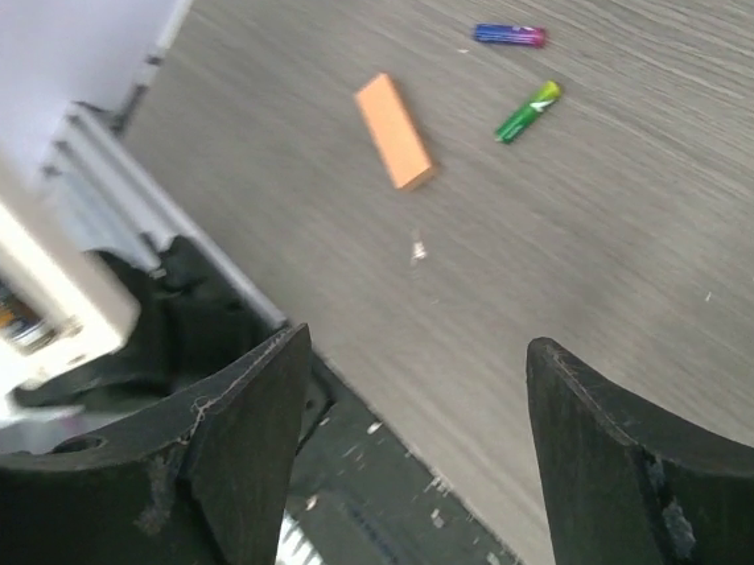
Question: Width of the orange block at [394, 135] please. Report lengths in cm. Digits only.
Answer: 2.9

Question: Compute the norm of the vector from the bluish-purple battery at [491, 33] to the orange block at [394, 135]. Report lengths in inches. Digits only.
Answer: 3.3

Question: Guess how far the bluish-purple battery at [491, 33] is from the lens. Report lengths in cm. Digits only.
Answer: 33.7

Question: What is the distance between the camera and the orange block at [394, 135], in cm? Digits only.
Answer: 35.9

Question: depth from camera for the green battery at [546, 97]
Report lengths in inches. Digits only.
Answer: 12.6

